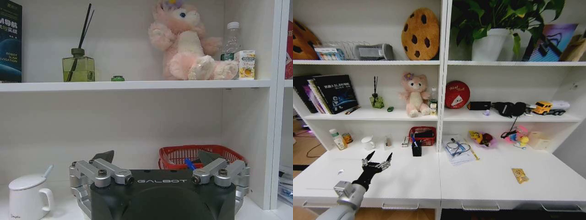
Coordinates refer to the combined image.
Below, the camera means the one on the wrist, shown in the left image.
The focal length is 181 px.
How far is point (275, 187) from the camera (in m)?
0.475
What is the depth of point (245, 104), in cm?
54.2
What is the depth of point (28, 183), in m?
0.450
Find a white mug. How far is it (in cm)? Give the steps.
Pixel: (27, 195)
Edge pixels: (10, 193), (52, 192)
Apparent span = √((52 - 10)² + (193 - 192)²) = 42 px
Physical span ≈ 9.9 cm
Depth = focal length × physical span / apparent span = 181 × 9.9 / 42 = 42.7 cm
